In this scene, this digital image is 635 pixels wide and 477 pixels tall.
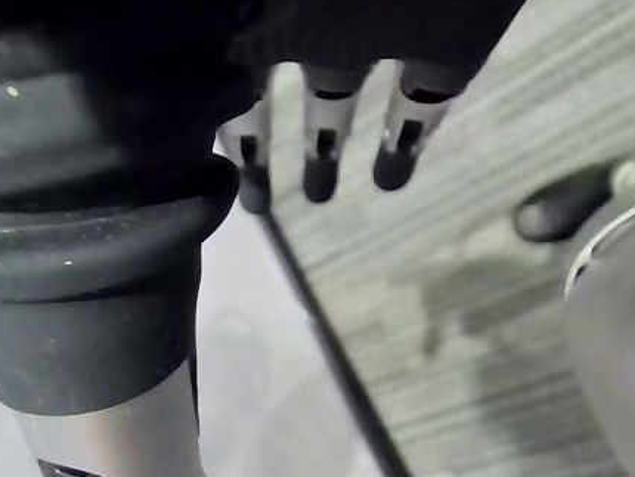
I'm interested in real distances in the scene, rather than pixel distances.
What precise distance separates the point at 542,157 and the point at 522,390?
27.8 cm

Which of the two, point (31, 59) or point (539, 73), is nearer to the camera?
point (31, 59)

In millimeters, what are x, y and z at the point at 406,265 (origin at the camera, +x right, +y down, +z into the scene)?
(120, 37, 602)

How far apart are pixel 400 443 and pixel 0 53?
2.181 feet

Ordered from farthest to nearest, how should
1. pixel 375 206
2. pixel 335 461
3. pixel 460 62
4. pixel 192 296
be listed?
pixel 375 206, pixel 335 461, pixel 460 62, pixel 192 296

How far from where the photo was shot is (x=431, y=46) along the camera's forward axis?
0.09m

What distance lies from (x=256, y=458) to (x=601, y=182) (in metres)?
0.46

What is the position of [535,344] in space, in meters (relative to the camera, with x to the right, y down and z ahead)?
(0.258, 0.127, 0.544)

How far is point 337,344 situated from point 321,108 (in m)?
0.53

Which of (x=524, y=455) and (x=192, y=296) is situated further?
(x=524, y=455)

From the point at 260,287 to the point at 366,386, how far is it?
22.4cm

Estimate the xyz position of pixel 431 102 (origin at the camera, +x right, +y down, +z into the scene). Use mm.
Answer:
(32, -38, 128)

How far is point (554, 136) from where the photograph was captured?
52.6 cm

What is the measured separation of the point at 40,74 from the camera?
3.7 cm

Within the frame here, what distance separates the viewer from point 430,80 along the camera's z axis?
0.11 m

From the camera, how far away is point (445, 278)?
58.4 centimetres

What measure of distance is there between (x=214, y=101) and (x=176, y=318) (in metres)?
0.03

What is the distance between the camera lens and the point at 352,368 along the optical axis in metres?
0.64

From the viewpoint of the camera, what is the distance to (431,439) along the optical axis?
596 mm

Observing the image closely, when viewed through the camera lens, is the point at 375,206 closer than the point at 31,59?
No

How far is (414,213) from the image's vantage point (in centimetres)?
59.6

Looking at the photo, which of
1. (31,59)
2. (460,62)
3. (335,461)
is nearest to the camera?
(31,59)

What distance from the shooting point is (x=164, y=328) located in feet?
0.20
